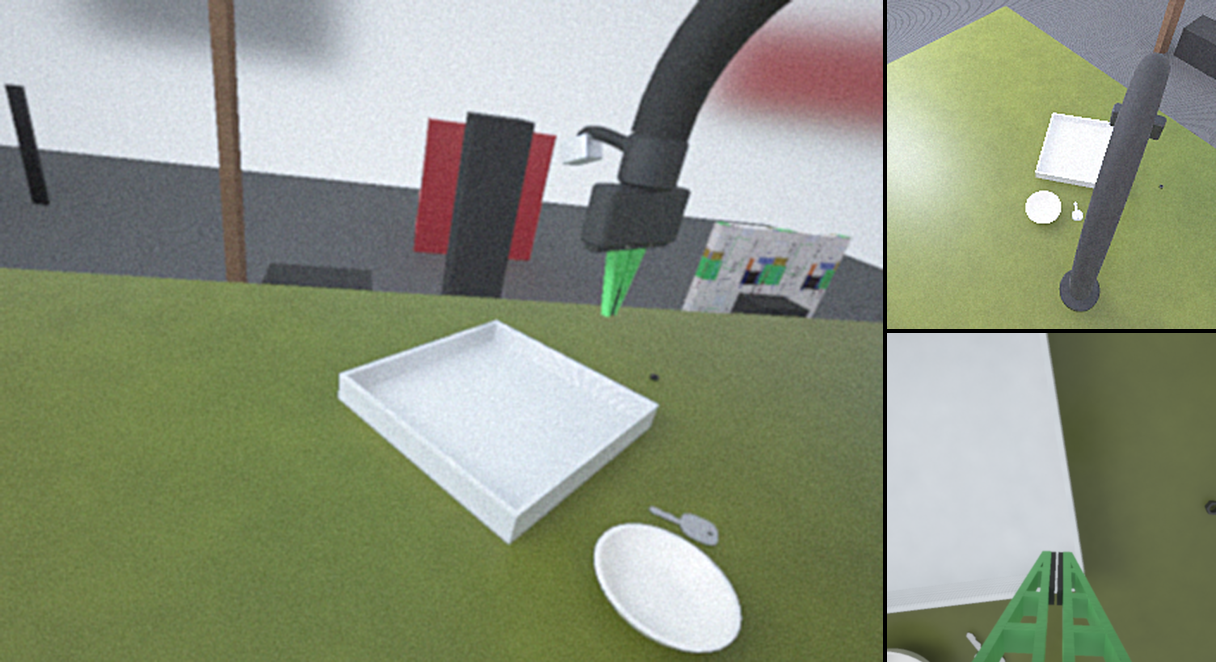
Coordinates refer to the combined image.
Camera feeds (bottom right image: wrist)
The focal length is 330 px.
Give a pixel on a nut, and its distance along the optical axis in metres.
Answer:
(1215,509), 0.246 metres

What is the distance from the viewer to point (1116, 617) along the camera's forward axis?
289 millimetres

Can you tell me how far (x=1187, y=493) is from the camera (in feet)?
0.800

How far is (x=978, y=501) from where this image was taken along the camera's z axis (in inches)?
9.82

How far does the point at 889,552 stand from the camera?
26.9 cm

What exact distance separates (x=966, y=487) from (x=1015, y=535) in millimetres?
53

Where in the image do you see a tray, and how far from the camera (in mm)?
(925, 460), 239 mm

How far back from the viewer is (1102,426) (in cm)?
22.8

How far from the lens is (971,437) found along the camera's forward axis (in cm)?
23.2

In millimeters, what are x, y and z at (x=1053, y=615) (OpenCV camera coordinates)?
(2, 107, 291)

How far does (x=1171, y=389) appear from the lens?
0.218 metres

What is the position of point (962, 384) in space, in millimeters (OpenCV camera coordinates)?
(-59, -75, 219)

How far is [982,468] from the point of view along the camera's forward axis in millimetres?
240
